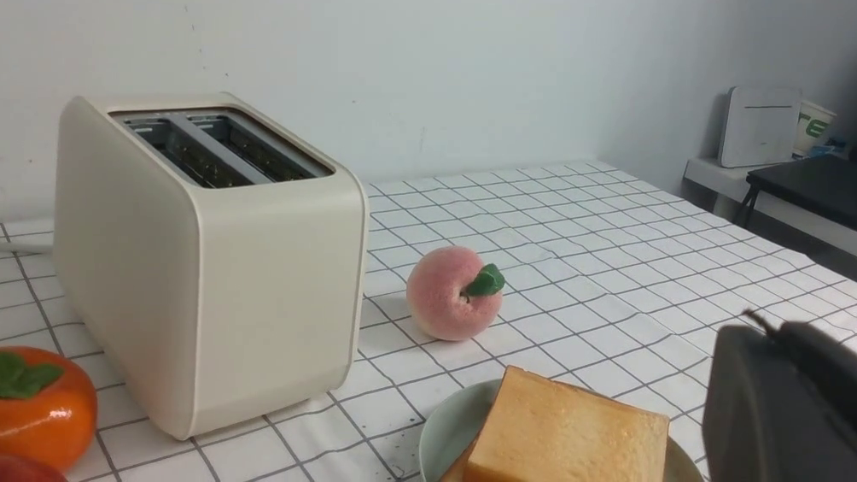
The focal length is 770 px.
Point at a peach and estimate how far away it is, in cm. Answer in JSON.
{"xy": [455, 284], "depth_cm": 61.1}
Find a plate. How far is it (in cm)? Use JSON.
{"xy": [455, 423], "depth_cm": 51.4}
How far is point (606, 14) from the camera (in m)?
1.090
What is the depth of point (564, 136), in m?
1.140
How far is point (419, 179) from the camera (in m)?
0.985
